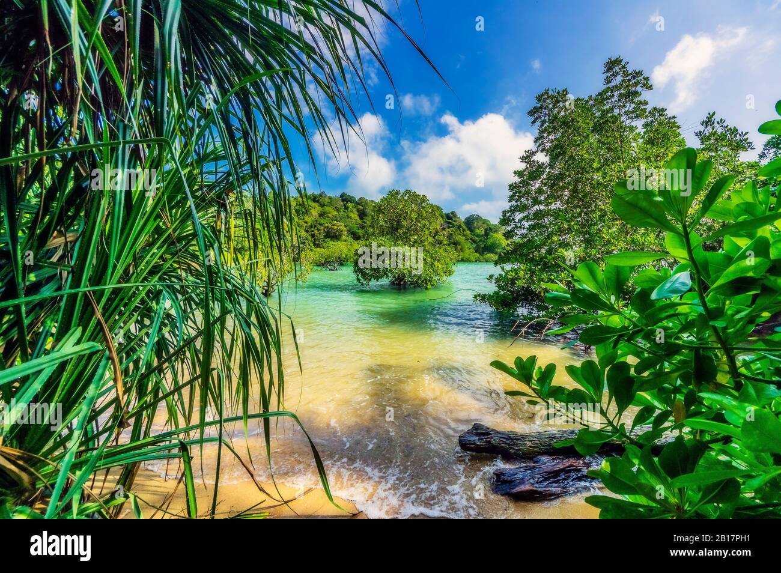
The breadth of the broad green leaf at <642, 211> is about 0.07 m.
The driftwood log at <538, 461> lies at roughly 2.20 m from the camera.
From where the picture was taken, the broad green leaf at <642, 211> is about 0.65 m away.
